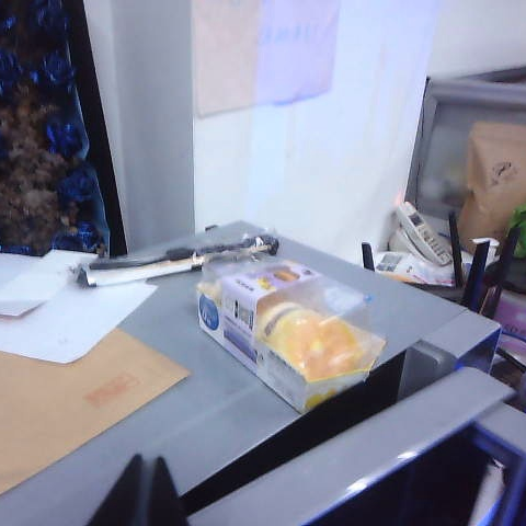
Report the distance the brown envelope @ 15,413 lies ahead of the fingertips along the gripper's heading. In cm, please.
16.5
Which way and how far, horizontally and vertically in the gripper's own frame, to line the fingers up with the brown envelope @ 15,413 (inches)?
left 4.2, down 6.2
